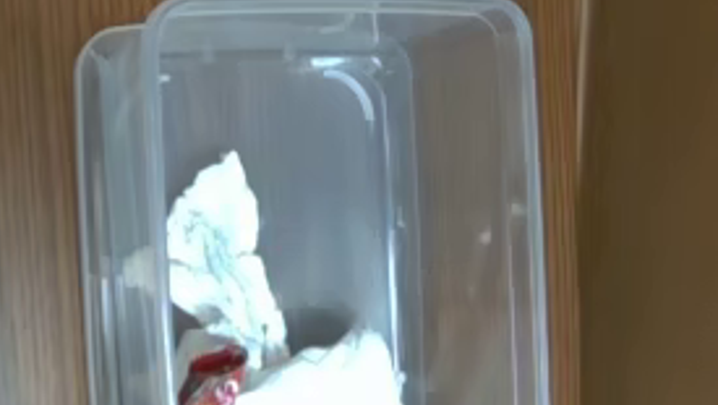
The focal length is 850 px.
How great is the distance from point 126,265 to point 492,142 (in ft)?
0.60

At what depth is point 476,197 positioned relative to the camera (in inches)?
17.22

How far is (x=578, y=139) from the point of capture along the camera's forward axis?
61.2 cm

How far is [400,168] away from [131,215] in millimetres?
176

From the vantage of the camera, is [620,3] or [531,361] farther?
[620,3]

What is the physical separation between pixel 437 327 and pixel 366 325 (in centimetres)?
3.8

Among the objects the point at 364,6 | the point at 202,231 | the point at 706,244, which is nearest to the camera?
the point at 364,6

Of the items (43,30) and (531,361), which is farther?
(531,361)

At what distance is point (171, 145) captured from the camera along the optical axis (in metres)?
0.41

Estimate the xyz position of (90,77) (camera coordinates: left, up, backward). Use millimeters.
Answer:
(128, 60, -389)

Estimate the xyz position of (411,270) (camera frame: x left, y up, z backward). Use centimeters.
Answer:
(-2.7, -3.8, -48.6)

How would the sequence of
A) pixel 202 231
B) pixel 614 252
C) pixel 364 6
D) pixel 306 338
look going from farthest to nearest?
pixel 614 252 → pixel 306 338 → pixel 202 231 → pixel 364 6

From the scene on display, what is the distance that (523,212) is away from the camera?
1.354 feet

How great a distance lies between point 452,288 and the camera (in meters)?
0.46

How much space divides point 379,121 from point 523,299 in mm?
129

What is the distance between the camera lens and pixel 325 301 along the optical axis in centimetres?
46.3

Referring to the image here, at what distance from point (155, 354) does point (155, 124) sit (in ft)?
0.28

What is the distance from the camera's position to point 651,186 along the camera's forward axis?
0.58m

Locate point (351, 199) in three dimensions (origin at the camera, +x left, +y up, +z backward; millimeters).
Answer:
(6, 1, -473)

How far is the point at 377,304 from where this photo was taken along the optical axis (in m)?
0.48

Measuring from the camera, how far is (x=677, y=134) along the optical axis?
0.56 meters

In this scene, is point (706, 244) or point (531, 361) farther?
point (706, 244)

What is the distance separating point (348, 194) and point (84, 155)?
0.15m
